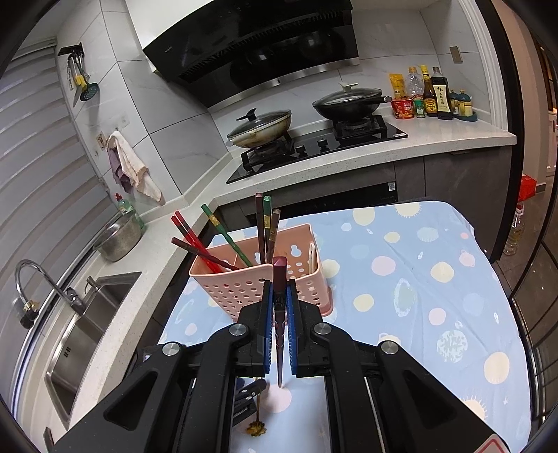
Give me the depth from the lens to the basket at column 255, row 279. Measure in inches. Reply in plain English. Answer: The z-distance from the camera to the basket at column 255, row 279 is 10.9 in.
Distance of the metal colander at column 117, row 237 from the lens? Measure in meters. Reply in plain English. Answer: The camera sees the metal colander at column 117, row 237 at a depth of 0.690 m.
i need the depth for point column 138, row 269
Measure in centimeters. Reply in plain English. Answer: The range from the camera to point column 138, row 269 is 58.1 cm.
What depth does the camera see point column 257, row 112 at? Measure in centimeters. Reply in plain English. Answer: The camera is separated from point column 257, row 112 by 110.8 cm.
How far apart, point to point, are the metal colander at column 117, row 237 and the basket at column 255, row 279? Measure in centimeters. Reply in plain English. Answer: Between the metal colander at column 117, row 237 and the basket at column 255, row 279, the distance is 74.9 cm.
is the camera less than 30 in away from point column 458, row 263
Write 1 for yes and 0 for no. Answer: 1
